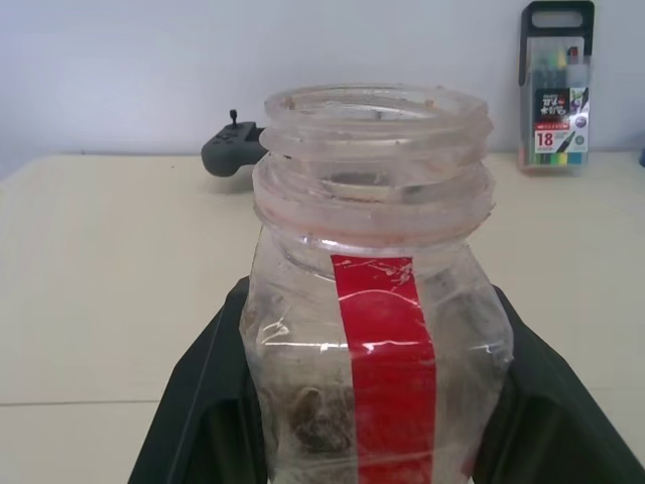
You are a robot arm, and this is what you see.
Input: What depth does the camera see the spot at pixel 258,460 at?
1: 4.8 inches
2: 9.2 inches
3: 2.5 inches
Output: 3
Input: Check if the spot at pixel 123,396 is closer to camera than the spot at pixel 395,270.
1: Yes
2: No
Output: 2
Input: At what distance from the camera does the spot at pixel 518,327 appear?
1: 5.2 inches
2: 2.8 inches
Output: 2
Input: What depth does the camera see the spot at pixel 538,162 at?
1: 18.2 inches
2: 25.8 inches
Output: 1
